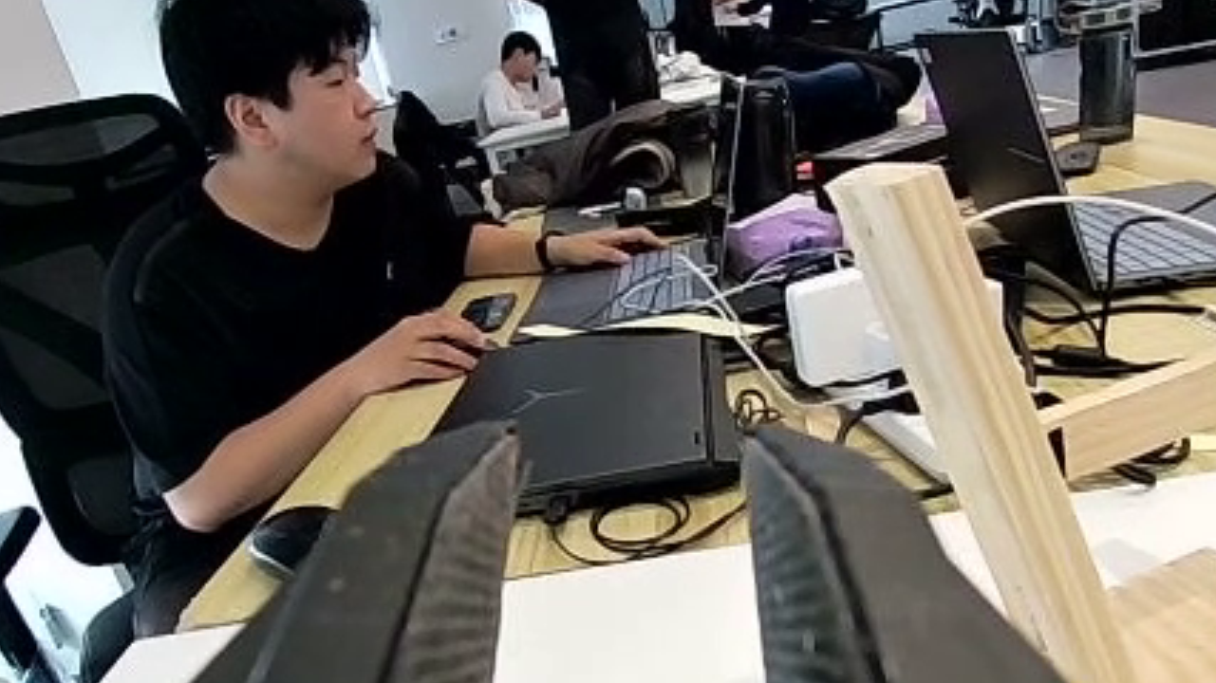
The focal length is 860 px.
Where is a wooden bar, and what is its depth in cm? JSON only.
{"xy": [907, 231], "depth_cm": 25.2}
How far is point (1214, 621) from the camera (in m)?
0.340
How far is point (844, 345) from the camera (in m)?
0.626
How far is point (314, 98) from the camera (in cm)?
95.3
